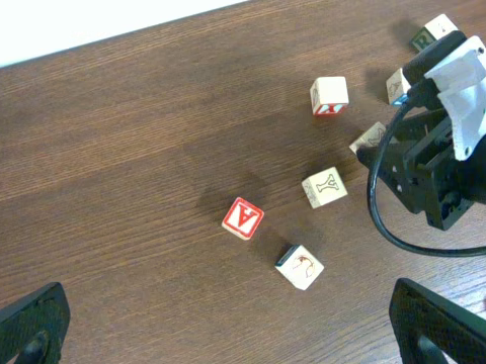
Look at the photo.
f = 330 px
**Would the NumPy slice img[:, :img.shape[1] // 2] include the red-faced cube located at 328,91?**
no

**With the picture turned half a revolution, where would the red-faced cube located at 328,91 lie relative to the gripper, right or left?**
left

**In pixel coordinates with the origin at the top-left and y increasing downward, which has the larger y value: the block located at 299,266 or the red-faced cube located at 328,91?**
the block

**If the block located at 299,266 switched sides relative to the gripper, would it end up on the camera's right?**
no

